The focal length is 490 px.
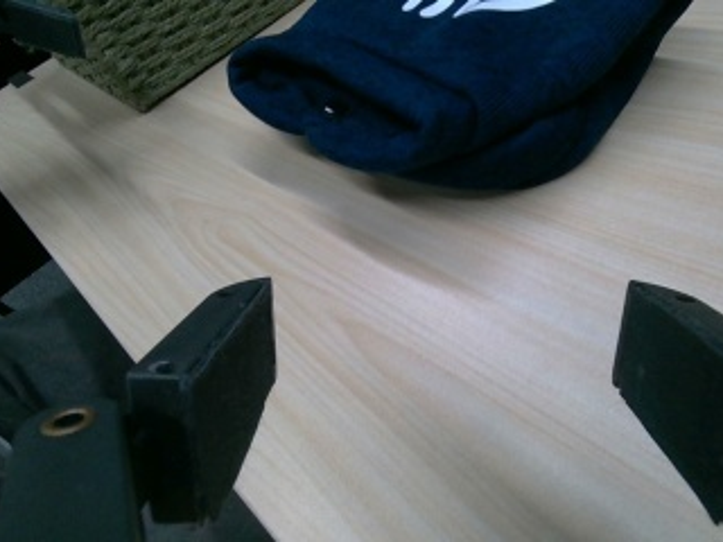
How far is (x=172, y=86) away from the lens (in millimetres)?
399

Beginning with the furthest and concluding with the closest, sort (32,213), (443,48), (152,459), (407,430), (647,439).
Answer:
(32,213), (443,48), (407,430), (647,439), (152,459)

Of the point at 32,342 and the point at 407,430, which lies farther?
the point at 32,342

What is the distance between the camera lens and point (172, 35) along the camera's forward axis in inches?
15.11

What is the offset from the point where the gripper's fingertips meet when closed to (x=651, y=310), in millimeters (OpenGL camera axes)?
(34, -1, 28)

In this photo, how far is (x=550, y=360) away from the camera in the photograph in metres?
0.154

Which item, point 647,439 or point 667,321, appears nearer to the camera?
point 667,321

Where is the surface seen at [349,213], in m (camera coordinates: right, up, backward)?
(-0.005, 0.027, -0.234)

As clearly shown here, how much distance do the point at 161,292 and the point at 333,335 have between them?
0.341 feet

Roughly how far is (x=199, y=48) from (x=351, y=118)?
241 mm

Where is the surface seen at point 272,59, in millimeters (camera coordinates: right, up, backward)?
(-47, 112, -262)

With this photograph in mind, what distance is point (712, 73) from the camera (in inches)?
8.08

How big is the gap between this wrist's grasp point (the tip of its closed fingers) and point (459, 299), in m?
0.073

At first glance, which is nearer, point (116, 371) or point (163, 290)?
point (163, 290)

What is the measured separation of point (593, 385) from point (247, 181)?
0.210 metres

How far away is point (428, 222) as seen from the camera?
21.1 centimetres

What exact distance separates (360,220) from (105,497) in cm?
18.5

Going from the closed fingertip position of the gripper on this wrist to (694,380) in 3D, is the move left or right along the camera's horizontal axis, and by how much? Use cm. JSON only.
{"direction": "right", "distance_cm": 3.4}

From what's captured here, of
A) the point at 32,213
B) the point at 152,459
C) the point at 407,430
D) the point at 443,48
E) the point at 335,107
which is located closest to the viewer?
the point at 152,459

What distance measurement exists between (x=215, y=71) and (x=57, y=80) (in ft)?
0.802

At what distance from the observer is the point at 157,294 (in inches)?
9.72

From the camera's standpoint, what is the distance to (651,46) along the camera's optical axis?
208 millimetres

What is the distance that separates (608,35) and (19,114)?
0.542 metres

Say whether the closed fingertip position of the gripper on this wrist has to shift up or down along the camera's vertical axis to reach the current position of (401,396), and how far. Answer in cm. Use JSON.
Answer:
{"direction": "down", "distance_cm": 3.6}

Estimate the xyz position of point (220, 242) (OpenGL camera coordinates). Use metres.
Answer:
(-0.071, 0.014, -0.256)

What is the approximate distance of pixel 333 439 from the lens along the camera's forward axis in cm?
16.5

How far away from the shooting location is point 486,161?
0.186 m
